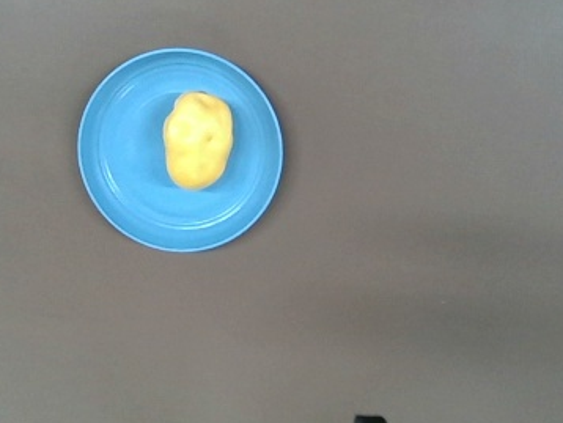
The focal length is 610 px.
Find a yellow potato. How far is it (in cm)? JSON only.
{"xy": [200, 125], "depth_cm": 54.8}
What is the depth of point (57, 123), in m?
0.611
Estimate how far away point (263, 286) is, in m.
0.644
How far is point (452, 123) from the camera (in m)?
0.587
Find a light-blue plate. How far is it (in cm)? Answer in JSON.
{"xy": [123, 158], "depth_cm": 61.1}
